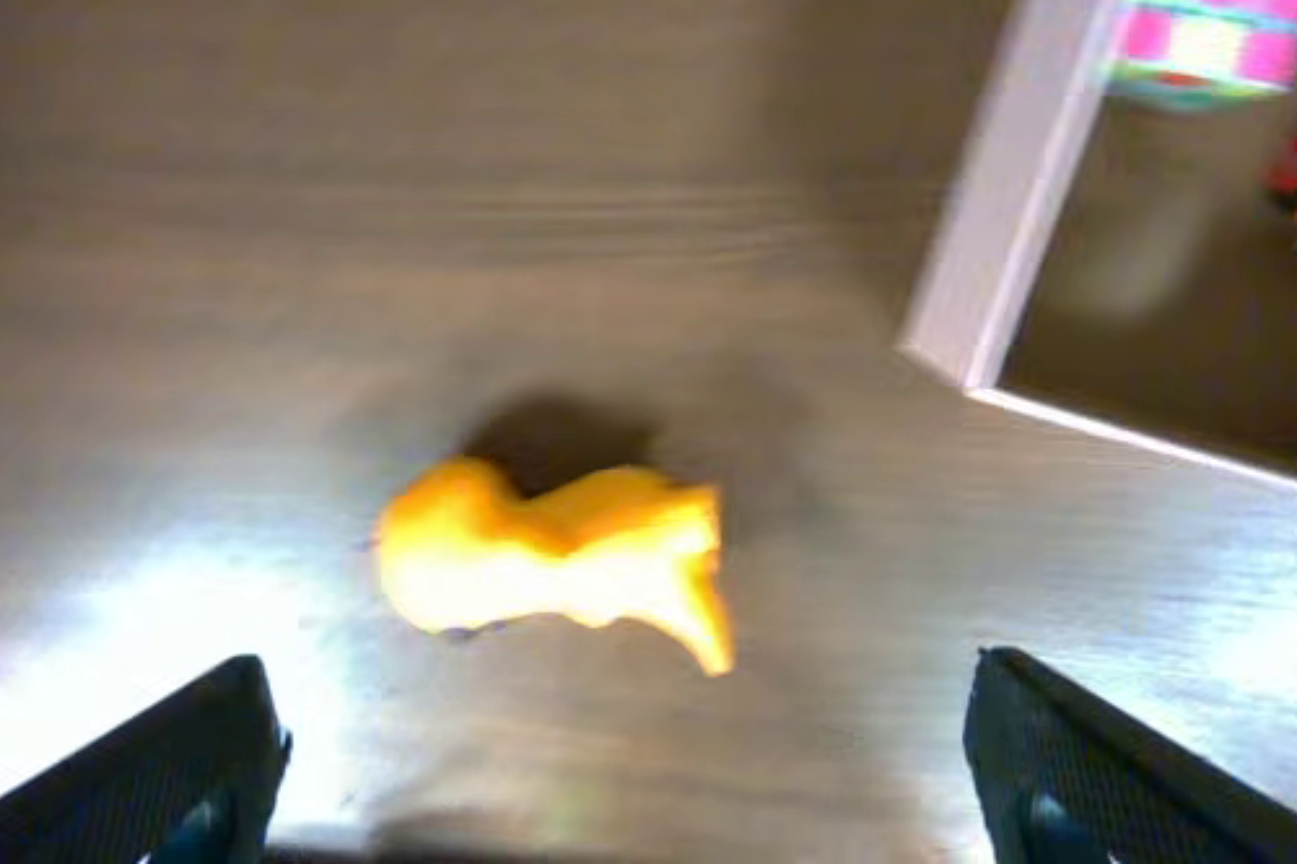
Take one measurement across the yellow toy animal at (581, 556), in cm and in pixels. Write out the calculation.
Actual span ≈ 14.0 cm
Endpoints: (378, 525), (717, 577)
Span in pixels = sqrt((717 - 378)^2 + (577 - 525)^2) = 343 px
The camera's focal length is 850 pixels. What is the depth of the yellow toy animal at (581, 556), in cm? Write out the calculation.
Depth = focal length * actual span / span in pixels = 850 * 14.0 / 343 = 34.7 cm
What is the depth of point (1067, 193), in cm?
33.7
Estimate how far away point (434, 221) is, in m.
0.368
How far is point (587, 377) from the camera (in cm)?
37.5
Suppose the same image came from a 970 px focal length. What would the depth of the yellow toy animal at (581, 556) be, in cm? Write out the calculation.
Depth = focal length * actual span / span in pixels = 970 * 14.0 / 343 = 39.6 cm
